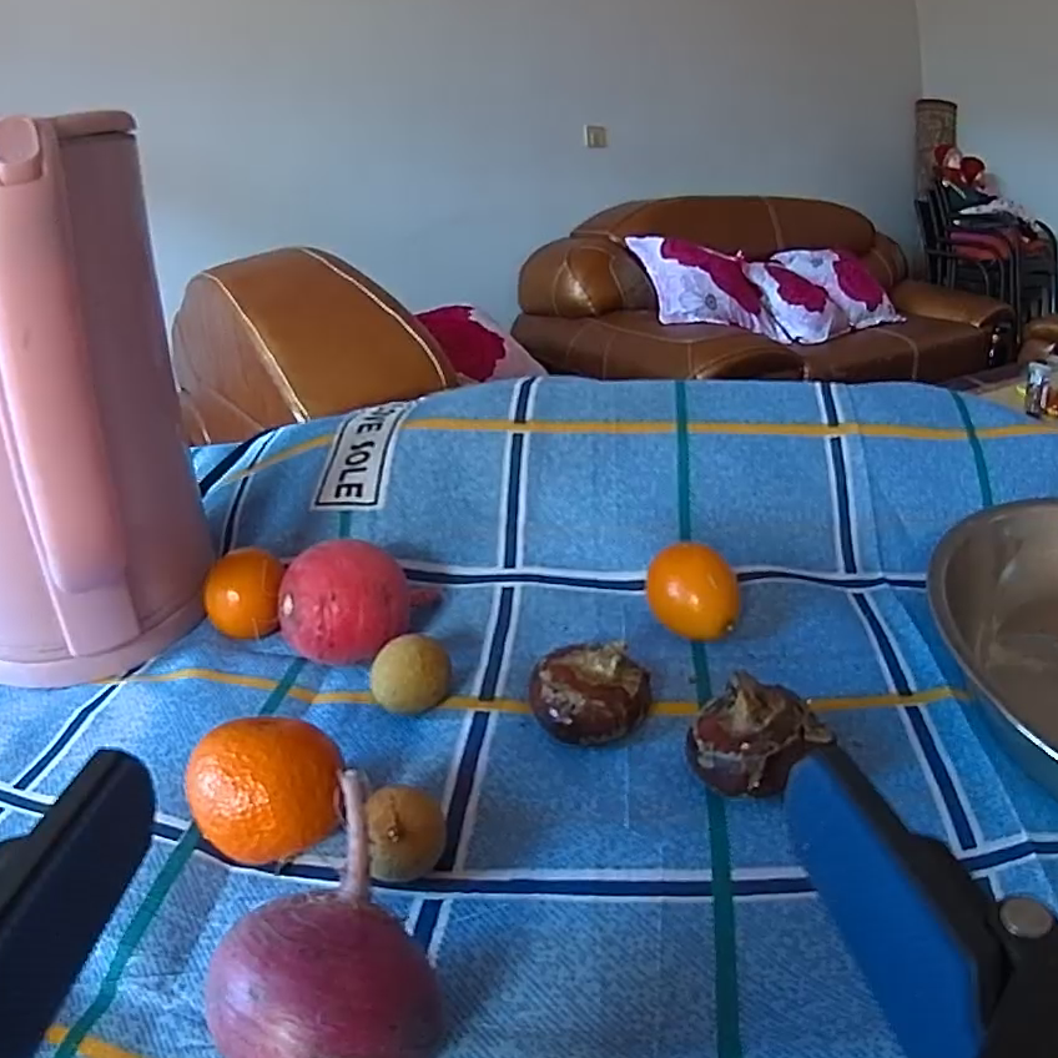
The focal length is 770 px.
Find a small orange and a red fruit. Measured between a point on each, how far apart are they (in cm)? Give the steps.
Small orange: at (691, 589), depth ≈ 28.1 cm
Red fruit: at (343, 599), depth ≈ 27.6 cm
Gap across the image ≈ 13.0 cm
Depth gap = 28.1 - 27.6 = 0.5 cm
Total distance = √(gap across the image² + depth gap²) = √(13.0² + 0.5²) = 13.0 cm
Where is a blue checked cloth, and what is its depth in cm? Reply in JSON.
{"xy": [590, 933], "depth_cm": 17.5}
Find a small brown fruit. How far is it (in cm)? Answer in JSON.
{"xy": [404, 829], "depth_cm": 19.1}
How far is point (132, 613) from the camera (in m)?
0.296
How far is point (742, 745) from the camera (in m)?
0.204
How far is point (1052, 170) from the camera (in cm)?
285.1
